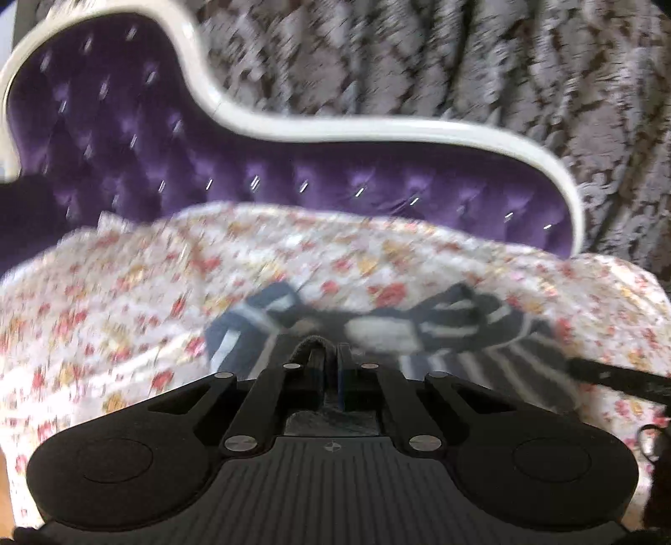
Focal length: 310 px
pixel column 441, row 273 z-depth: 40.3 cm
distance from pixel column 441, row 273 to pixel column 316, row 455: 37.9 cm
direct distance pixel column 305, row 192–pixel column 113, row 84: 43.1 cm
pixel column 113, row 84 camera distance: 37.9 cm
